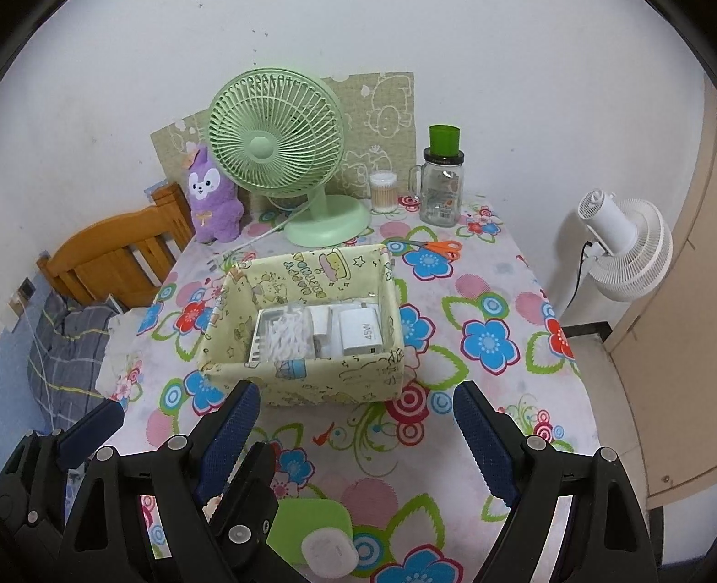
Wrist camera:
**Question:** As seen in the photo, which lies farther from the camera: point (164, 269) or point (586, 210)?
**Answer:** point (164, 269)

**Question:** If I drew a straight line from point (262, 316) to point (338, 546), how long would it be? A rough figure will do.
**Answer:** about 291 mm

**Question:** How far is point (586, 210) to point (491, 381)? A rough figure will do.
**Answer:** about 515 mm

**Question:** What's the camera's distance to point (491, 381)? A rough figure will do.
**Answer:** about 292 mm

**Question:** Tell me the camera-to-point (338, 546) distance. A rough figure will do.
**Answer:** about 166 mm

